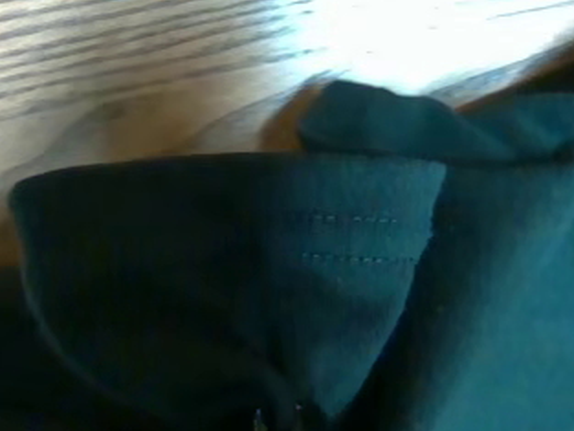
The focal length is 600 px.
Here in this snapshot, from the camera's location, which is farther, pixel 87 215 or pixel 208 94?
pixel 208 94

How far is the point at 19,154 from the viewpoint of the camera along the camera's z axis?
0.19 meters

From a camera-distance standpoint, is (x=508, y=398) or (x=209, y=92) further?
(x=508, y=398)

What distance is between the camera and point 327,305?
172 mm

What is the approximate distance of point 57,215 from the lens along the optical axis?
160 millimetres

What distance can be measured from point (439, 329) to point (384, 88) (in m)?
0.08

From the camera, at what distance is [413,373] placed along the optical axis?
19.4 cm

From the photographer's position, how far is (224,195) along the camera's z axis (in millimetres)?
170

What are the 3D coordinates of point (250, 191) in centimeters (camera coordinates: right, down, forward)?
(-1.0, -0.7, 17.0)

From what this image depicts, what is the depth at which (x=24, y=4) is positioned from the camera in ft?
0.58

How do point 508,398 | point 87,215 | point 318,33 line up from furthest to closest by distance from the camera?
point 508,398 → point 318,33 → point 87,215

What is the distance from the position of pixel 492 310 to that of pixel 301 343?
6.7 cm

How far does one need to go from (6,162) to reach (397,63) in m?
0.13

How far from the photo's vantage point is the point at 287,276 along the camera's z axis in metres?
0.17

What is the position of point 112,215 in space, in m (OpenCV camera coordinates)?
(-0.048, 0.000, 0.163)

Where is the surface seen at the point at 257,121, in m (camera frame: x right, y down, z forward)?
(-0.009, -0.030, 0.191)

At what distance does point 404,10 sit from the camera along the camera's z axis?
0.597 ft

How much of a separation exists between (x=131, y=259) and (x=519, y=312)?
13.1 cm

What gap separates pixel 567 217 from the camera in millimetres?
188

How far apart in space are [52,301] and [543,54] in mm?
163

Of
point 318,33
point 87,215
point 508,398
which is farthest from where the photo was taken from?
point 508,398

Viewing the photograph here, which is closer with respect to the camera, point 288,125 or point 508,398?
point 288,125

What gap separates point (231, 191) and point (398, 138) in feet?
0.19
